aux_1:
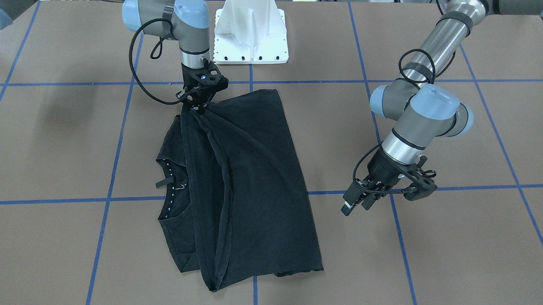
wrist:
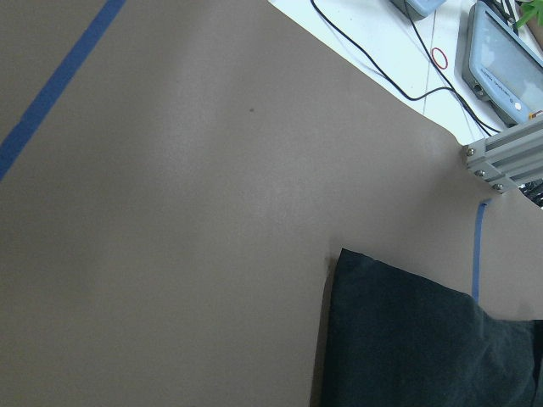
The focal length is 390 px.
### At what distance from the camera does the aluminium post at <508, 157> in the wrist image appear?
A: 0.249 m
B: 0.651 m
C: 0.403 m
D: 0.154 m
C: 0.403 m

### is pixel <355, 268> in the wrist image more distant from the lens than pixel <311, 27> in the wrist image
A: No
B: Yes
A: No

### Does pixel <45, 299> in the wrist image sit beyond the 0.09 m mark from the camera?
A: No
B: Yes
B: Yes

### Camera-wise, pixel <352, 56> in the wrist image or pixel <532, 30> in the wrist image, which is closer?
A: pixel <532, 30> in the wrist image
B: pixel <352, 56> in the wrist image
B: pixel <352, 56> in the wrist image

